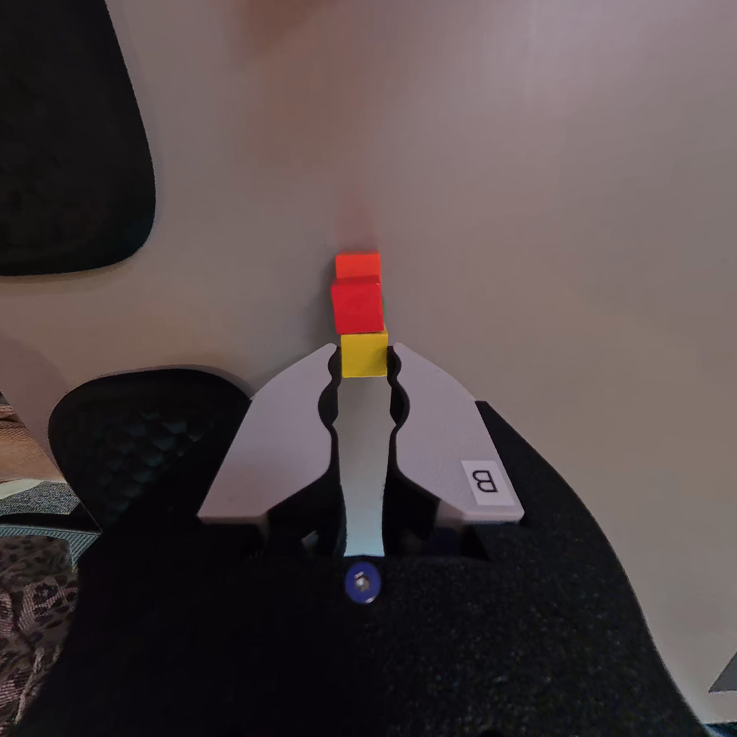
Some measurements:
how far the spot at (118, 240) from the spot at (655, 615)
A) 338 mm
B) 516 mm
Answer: B
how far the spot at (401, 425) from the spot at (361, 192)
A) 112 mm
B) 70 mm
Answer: A
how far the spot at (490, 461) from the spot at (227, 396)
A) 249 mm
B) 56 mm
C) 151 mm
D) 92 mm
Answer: C
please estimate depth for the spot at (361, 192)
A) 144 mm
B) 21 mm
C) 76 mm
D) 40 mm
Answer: A
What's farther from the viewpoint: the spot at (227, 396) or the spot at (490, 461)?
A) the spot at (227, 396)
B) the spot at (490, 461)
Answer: A
